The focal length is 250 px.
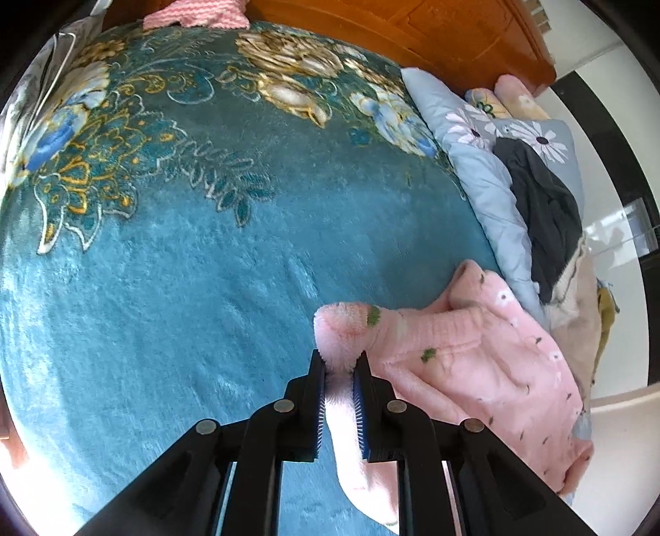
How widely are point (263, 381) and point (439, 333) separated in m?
0.15

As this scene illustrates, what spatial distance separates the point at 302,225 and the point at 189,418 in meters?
0.17

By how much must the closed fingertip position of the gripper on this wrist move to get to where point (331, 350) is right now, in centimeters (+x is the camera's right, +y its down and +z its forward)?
(0.0, -0.6, -2.1)

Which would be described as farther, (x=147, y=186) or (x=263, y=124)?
(x=263, y=124)

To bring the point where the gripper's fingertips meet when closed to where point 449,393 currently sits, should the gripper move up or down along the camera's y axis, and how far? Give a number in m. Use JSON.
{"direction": "down", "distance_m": 0.067}

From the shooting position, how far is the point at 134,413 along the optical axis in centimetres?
10.3

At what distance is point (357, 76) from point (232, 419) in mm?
558

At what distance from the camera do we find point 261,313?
6.64 inches

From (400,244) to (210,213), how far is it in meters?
0.19

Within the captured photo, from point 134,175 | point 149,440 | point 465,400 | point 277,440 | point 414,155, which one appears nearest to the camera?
point 277,440

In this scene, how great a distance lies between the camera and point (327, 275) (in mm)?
205

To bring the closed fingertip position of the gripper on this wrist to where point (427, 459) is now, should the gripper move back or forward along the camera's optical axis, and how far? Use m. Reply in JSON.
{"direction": "back", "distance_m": 0.083}

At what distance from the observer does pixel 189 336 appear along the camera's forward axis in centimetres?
13.8

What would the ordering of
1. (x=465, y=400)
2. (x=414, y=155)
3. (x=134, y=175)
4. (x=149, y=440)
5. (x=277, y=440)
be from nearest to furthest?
(x=277, y=440), (x=149, y=440), (x=134, y=175), (x=465, y=400), (x=414, y=155)

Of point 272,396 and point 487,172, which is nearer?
point 272,396

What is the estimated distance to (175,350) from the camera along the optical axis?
131 mm

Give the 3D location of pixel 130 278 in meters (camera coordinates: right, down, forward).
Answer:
(-0.131, -0.004, 0.125)

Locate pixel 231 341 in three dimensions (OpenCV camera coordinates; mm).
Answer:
(-65, 37, 152)

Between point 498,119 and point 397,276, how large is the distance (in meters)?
0.82

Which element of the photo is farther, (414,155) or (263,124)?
(414,155)

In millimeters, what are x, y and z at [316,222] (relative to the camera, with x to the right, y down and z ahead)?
(-14, -54, 215)

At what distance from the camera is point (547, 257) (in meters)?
0.39

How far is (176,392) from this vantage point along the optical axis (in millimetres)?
123

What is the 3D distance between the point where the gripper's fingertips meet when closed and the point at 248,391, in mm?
66

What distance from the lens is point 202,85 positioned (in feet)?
0.65

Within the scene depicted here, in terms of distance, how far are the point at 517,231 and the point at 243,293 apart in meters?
0.44

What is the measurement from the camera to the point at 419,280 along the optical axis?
26.2cm
